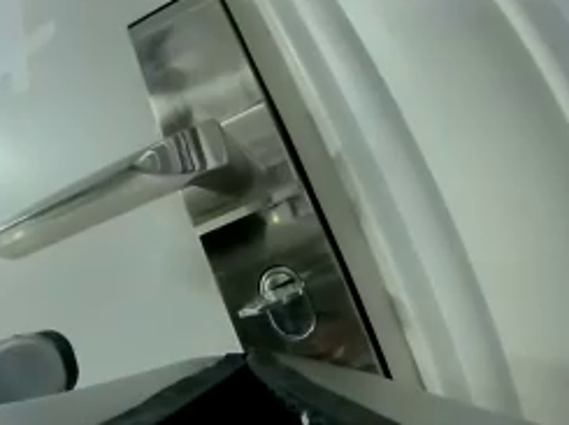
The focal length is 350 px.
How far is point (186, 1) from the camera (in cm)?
21.5
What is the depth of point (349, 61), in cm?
15.2
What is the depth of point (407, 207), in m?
0.14
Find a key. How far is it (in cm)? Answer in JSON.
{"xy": [284, 300], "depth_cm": 16.8}
